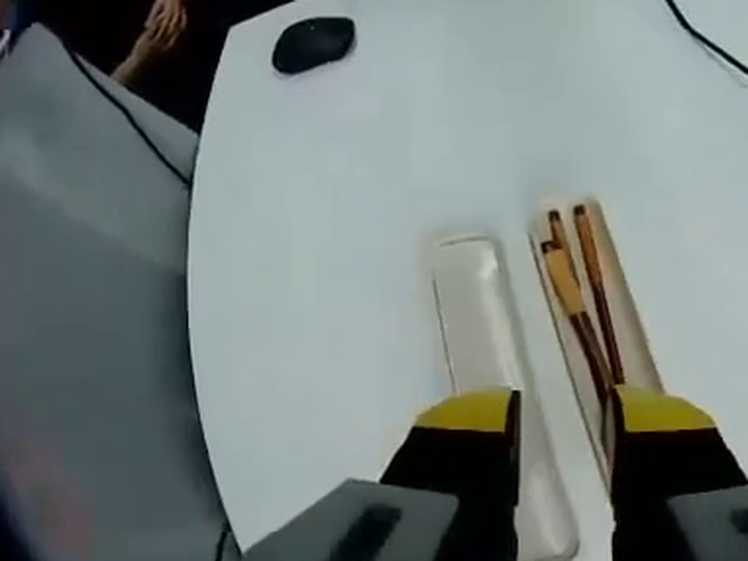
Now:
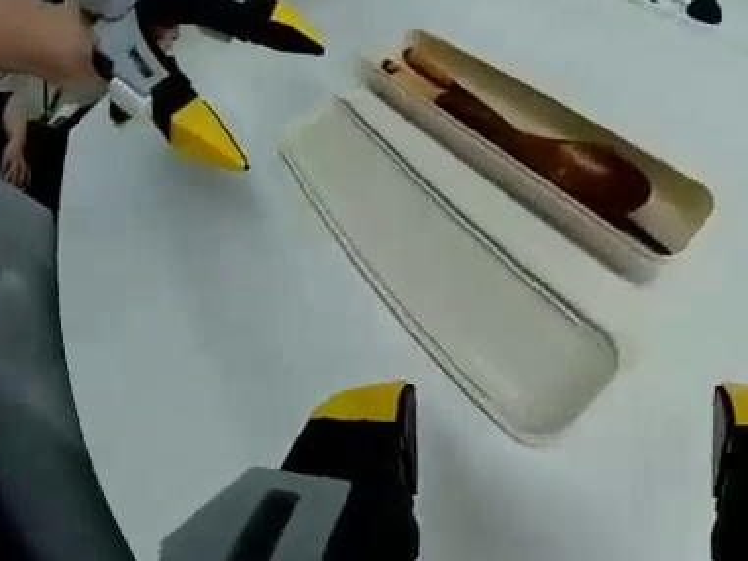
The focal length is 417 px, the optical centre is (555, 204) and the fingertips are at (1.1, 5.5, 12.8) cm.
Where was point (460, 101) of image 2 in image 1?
[588, 334]
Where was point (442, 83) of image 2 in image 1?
[590, 282]
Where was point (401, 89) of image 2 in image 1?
[550, 276]
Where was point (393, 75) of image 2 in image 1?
[549, 255]
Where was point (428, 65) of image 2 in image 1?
[589, 244]
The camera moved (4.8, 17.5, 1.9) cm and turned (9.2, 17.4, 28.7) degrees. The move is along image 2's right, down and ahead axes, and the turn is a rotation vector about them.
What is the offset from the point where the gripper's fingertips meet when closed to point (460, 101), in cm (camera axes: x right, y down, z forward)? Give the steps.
In image 1: (588, 334)
Lens distortion: small
Corrected for the turn = (588, 334) rotated by (-9.2, -17.4, -28.7) degrees = (543, 407)
Disparity in y = 407 - 101 = 306 px
Pixels from centre = 407 - 204 = 203 px
Depth = (focal length × move down - pixels from centre × move ahead) / disparity = (417 × 17.5 - 203 × 1.9) / 306 = (7297.5 - 385.7) / 306 = 6911.8 / 306 = 22.6 cm
Right of the camera ≈ -5.4 cm
Down from the camera ≈ -5.9 cm
Offset = (right, down, depth) - fingertips = (-5.4, -5.9, 22.6) - (1.1, 5.5, 12.8) = (-6.5, -11.4, 9.8) cm
Between the fingers? no
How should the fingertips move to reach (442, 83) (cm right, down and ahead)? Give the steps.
In image 1: (590, 282)
Lens distortion: small
Corrected for the turn = (590, 282) rotated by (-9.2, -17.4, -28.7) degrees = (518, 356)
Disparity in y = 356 - 83 = 273 px
Pixels from centre = 356 - 204 = 152 px
Depth = (focal length × move down - pixels from centre × move ahead) / disparity = (417 × 17.5 - 152 × 1.9) / 273 = (7297.5 - 288.8) / 273 = 7008.7 / 273 = 25.7 cm
Right of the camera ≈ -7.3 cm
Down from the camera ≈ -8.0 cm
Offset = (right, down, depth) - fingertips = (-7.3, -8.0, 25.7) - (1.1, 5.5, 12.8) = (-8.4, -13.5, 12.9) cm
Between the fingers? no
